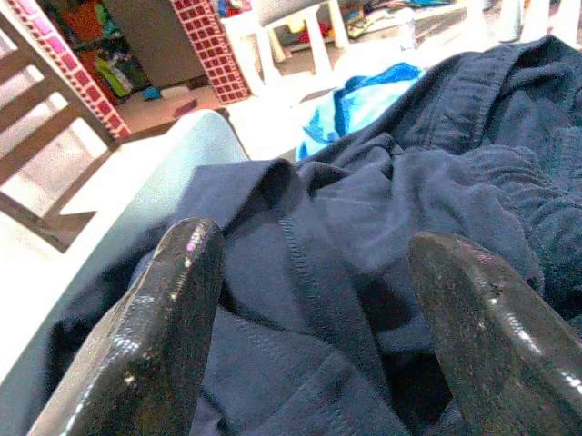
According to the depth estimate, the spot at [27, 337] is 8.8 inches from the camera.
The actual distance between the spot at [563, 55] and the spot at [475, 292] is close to 11.9 inches.
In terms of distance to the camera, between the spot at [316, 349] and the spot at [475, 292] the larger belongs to the spot at [316, 349].
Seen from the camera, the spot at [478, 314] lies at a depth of 2.8 inches.
